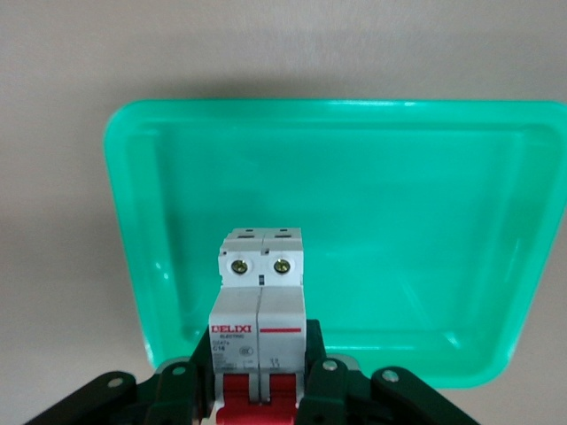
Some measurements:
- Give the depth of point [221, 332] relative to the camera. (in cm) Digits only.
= 12.9
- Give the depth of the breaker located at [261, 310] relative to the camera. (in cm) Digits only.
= 13.1
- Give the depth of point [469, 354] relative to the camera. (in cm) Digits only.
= 32.0
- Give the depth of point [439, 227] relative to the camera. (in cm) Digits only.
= 28.4
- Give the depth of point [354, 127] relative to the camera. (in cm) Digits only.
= 25.1
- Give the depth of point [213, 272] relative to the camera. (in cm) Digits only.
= 30.6
